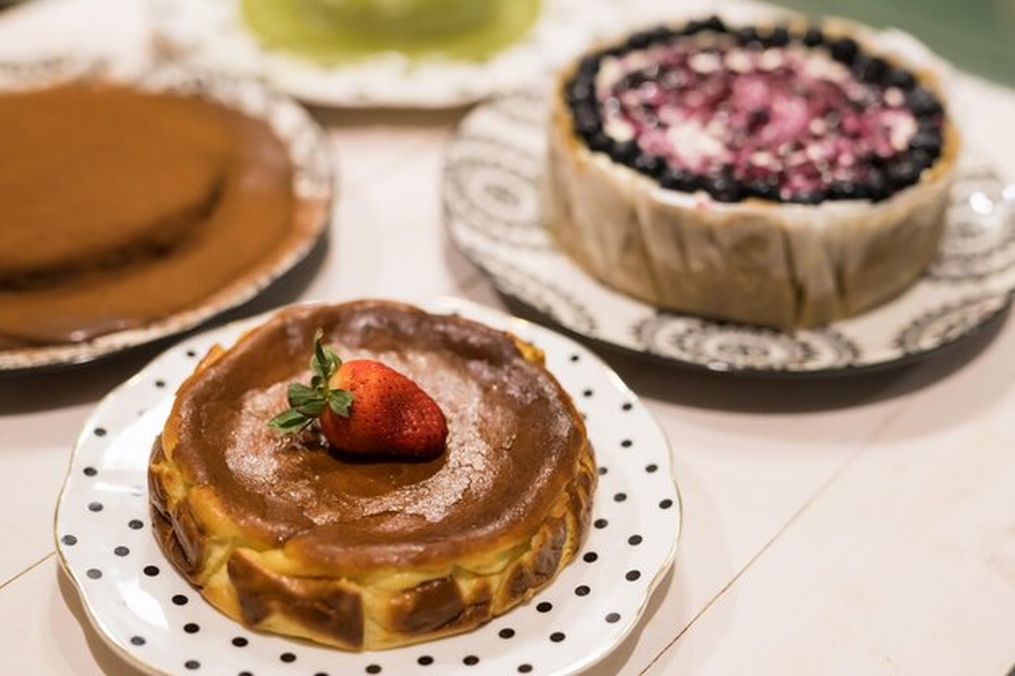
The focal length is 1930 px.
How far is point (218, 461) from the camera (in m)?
0.68
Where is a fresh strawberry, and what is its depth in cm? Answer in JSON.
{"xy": [365, 409], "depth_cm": 67.6}
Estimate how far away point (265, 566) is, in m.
0.65
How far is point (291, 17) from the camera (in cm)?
110.2
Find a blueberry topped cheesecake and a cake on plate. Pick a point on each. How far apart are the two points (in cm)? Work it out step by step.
Blueberry topped cheesecake: pixel (751, 171), depth ≈ 84.0 cm
Cake on plate: pixel (367, 490), depth ≈ 67.7 cm
Difference in the image plane ≈ 20.0 cm
Depth difference = 84.0 − 67.7 = 16.3 cm
Straight-line distance = √(difference in the image plane² + depth difference²) = √(20.0² + 16.3²) = 25.8 cm
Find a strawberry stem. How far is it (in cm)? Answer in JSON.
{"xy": [313, 393], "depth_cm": 68.3}
